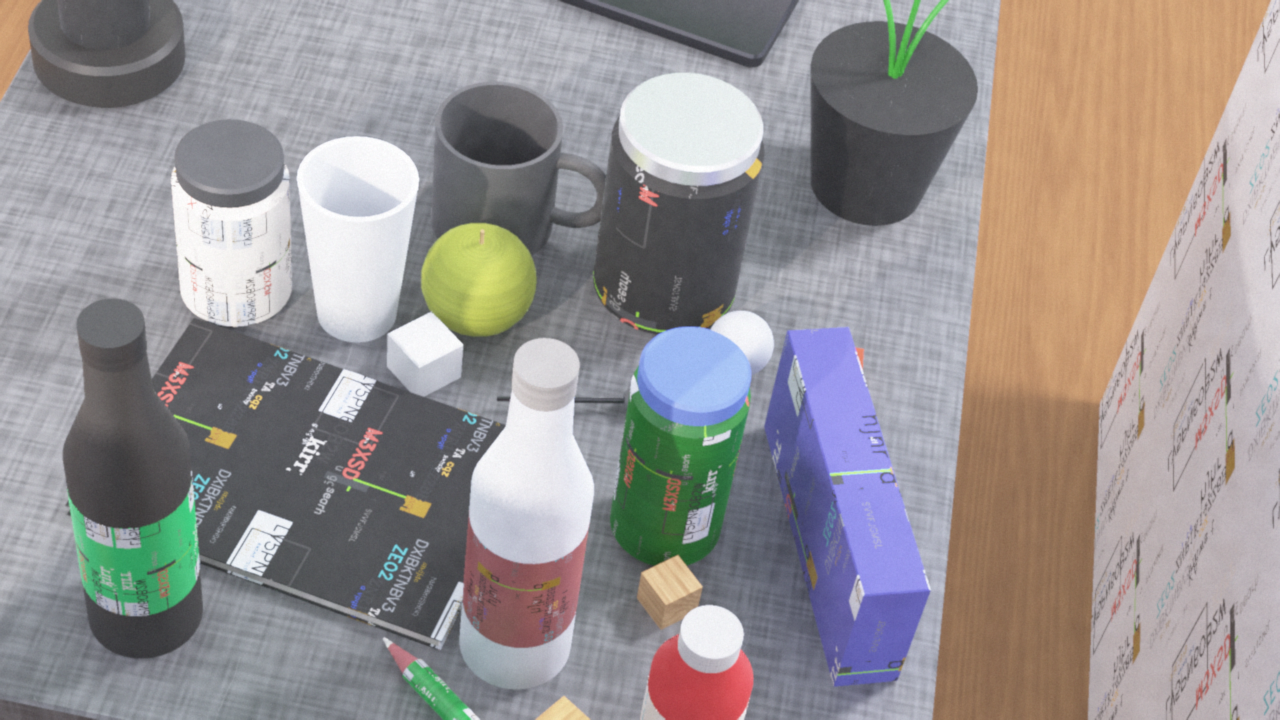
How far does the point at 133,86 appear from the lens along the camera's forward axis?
1.362 metres

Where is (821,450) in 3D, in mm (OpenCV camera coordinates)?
(98, 49, 1137)

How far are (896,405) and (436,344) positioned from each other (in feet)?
0.919

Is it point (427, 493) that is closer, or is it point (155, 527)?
point (155, 527)

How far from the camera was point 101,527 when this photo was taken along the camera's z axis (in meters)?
1.023

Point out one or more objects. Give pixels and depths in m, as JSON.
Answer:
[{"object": "bottle", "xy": [527, 528], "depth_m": 1.014}, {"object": "book", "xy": [326, 480], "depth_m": 1.184}]

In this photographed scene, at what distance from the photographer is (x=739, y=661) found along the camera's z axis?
3.353ft

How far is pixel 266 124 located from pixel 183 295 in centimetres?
16.8

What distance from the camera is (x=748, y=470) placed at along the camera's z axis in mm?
1234

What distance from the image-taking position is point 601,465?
1224mm

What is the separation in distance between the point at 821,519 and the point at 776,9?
1.582ft

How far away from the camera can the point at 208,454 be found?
1.187m

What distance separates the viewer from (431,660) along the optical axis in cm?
112.6

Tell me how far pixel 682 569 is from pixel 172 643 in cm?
27.4

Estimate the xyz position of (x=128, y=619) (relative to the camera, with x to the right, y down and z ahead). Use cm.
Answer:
(-26.1, 13.3, 108.0)

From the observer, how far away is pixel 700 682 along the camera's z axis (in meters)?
1.012

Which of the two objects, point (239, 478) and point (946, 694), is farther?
point (946, 694)

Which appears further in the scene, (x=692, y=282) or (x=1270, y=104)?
(x=1270, y=104)
